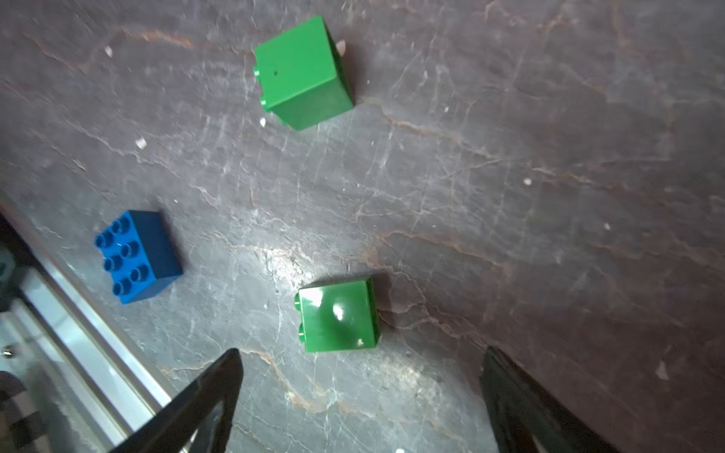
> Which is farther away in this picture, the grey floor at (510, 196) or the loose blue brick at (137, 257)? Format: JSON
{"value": "loose blue brick"}
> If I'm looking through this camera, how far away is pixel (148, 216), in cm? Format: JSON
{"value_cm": 17.5}
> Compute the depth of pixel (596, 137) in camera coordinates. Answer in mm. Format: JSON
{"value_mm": 120}
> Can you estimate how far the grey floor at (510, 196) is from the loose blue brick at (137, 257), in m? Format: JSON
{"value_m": 0.221}
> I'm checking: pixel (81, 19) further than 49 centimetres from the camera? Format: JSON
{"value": false}
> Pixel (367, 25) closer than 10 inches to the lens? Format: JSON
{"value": true}
